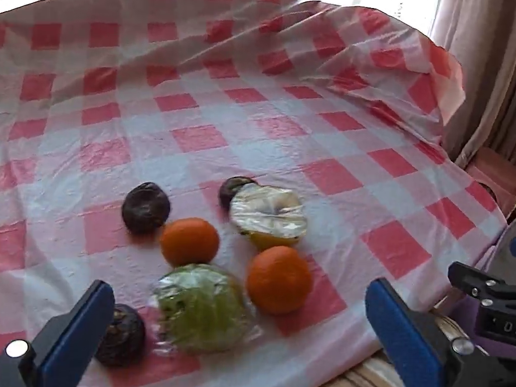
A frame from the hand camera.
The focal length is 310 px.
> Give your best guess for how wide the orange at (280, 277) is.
roughly 4.2 centimetres
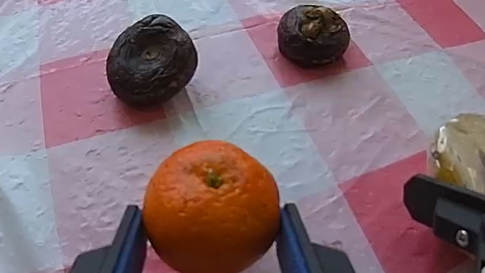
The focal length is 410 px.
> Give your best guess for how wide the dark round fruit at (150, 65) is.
roughly 4.0 centimetres
